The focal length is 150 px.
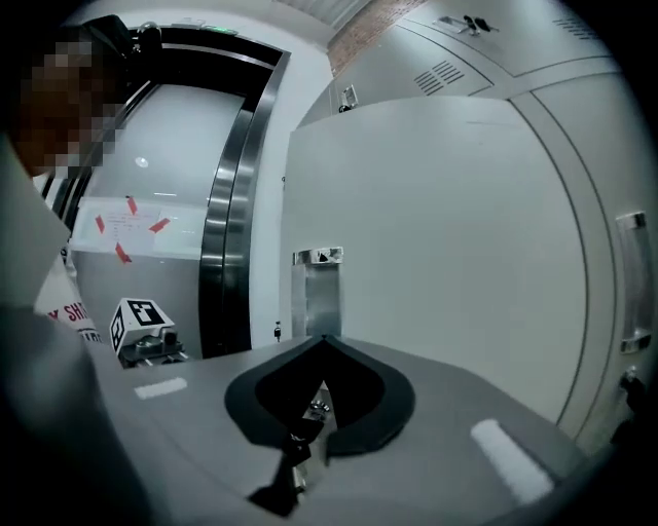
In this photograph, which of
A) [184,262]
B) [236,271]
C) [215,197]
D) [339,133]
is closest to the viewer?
[339,133]

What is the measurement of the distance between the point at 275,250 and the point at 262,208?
6.30 inches

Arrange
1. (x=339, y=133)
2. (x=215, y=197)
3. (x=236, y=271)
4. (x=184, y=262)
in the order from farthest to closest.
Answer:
(x=215, y=197) > (x=184, y=262) > (x=236, y=271) > (x=339, y=133)

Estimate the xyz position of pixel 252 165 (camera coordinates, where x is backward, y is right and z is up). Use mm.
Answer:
(-491, -284, 352)

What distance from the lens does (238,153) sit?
2.154ft

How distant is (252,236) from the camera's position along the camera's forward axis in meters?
0.482

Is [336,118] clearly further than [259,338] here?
No

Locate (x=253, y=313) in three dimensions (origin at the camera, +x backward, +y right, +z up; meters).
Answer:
(-0.447, -0.237, -0.169)

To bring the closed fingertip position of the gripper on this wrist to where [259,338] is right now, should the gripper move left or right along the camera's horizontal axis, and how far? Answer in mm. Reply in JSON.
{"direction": "left", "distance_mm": 214}

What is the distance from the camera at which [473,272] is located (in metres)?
0.113

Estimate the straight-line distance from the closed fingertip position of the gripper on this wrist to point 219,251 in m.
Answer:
0.654

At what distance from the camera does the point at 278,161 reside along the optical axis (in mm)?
575

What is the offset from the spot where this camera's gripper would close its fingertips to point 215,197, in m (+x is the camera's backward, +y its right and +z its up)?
(-0.477, -0.506, 0.337)

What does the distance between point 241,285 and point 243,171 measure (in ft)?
1.309

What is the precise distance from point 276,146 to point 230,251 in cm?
50.7

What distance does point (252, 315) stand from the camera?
444 mm

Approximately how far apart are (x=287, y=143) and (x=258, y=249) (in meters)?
0.531

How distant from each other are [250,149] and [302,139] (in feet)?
0.730

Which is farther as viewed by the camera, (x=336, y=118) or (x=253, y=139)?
(x=253, y=139)

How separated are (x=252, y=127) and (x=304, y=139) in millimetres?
305

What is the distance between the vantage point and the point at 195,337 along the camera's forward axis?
47.2cm

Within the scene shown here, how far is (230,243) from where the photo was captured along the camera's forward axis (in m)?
0.428

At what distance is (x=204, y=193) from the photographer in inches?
22.14

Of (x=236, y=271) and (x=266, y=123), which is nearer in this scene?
(x=236, y=271)

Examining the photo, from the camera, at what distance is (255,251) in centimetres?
48.2

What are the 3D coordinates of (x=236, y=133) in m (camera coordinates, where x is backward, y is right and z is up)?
(-0.657, -0.522, 0.726)
